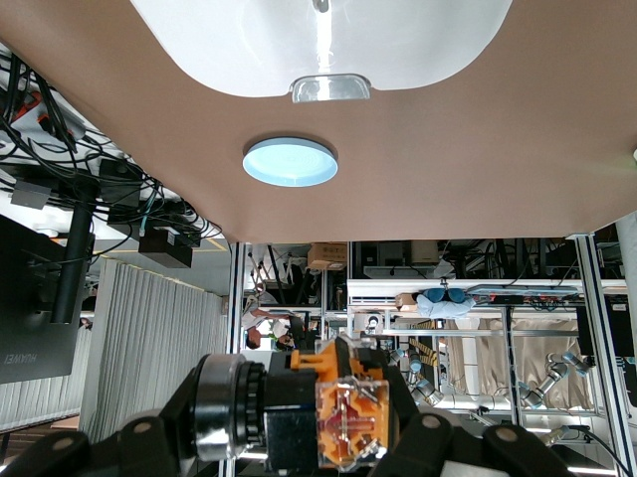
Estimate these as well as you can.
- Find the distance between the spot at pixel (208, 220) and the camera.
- 113.9 cm
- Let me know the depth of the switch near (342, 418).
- 12.3 cm
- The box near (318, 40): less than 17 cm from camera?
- No
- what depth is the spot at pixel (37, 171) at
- 84.5 cm
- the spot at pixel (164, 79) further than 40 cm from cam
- Yes
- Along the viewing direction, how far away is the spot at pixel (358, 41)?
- 26.4 cm
